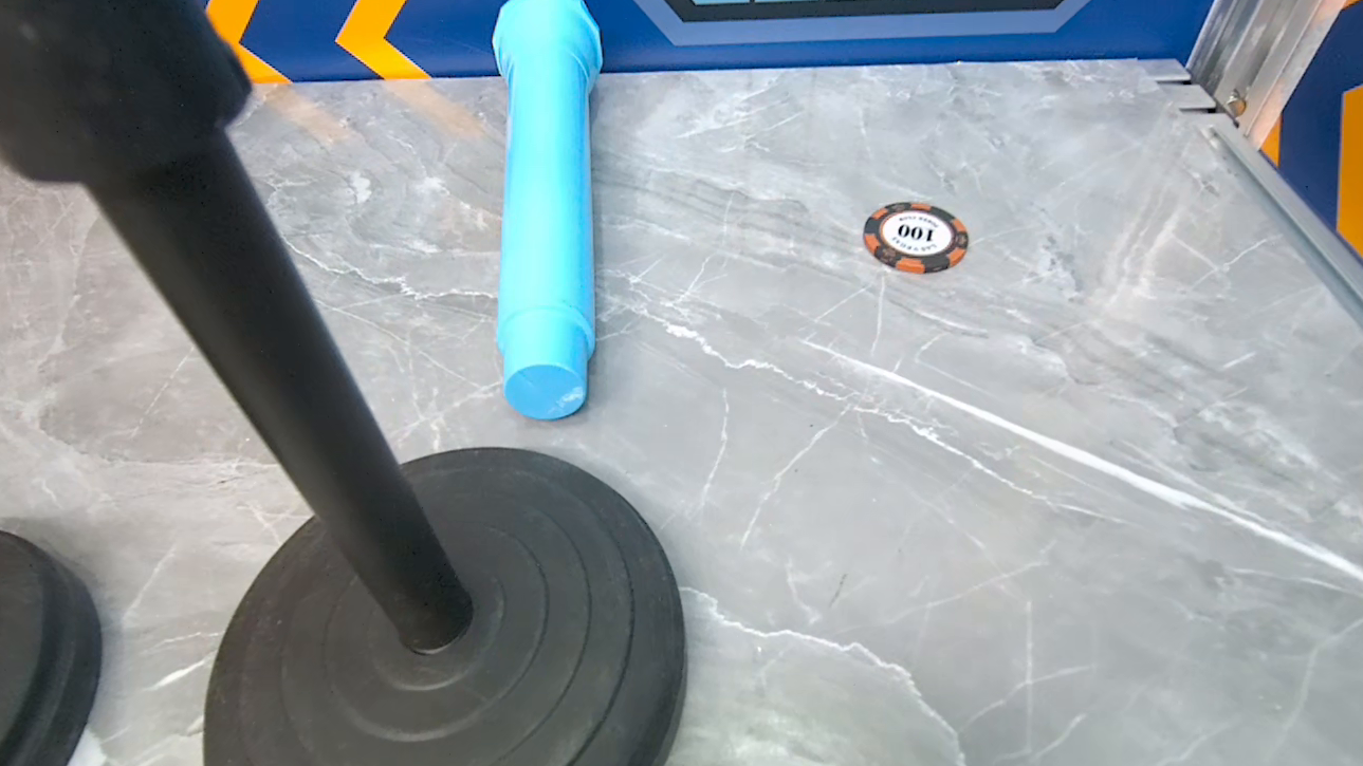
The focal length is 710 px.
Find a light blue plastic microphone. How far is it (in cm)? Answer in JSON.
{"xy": [547, 208], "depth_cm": 24.5}
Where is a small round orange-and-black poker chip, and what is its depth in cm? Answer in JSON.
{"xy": [916, 238], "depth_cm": 28.4}
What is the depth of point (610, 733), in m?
0.15
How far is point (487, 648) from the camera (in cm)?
16.2
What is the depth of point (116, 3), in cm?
6.8
